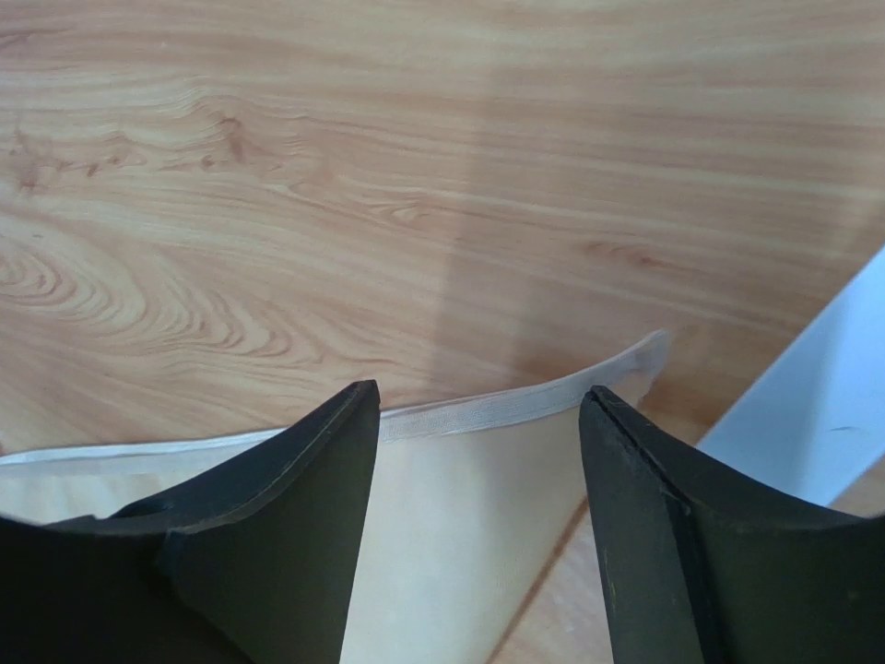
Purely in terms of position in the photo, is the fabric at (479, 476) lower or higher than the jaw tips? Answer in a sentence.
In the photo, the fabric at (479, 476) appears lower than the jaw tips.
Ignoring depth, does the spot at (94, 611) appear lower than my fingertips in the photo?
Yes.
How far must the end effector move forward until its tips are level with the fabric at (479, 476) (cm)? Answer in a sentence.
The gripper's remaining advance to be level with the fabric at (479, 476) is 0.7 cm.
